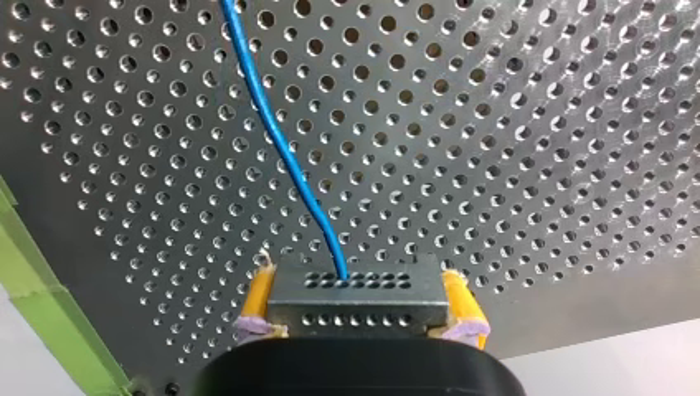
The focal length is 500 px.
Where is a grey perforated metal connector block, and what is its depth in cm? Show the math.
Location: (387, 302)
Endpoints: (269, 304), (445, 293)
Size in pixels = sqrt((445 - 269)**2 + (304 - 293)**2) = 176 px
Real size ~ 4.0 cm
Distance from the camera = focal length * real size / size in pixels = 500 * 4.0 / 176 = 11.4 cm
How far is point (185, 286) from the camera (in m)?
0.346
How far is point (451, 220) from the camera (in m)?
0.319
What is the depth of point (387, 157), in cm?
29.8
